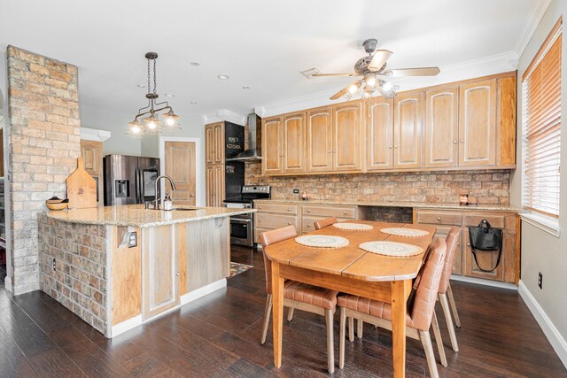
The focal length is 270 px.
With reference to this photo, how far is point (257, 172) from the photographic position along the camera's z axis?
552 cm

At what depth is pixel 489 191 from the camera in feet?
11.3

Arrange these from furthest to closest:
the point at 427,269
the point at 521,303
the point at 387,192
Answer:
1. the point at 387,192
2. the point at 521,303
3. the point at 427,269

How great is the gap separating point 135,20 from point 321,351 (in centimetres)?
304

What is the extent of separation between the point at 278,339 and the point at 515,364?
4.93 feet

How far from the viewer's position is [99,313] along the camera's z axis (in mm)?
2096

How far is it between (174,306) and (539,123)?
3.68m

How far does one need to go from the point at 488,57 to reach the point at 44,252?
5.27m

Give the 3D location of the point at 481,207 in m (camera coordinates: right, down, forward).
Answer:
(2.19, 0.21, 3.00)

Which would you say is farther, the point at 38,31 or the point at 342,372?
the point at 38,31

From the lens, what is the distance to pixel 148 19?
2350 millimetres

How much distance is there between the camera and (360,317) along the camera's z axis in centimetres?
157

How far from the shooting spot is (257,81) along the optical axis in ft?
12.4

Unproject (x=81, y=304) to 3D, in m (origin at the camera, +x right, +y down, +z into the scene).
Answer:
(-1.69, 0.97, 2.28)

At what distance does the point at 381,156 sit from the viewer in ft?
12.6

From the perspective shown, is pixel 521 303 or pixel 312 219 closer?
pixel 521 303

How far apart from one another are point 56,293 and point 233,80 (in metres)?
3.13

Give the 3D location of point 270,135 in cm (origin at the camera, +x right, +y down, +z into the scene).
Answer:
(-23, -95, 483)

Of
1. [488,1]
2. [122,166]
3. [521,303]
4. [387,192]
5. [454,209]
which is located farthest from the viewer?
[122,166]

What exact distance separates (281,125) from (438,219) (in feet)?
9.26

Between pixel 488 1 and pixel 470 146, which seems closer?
pixel 488 1

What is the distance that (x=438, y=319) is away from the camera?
2.29m

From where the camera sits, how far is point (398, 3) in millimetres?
2143
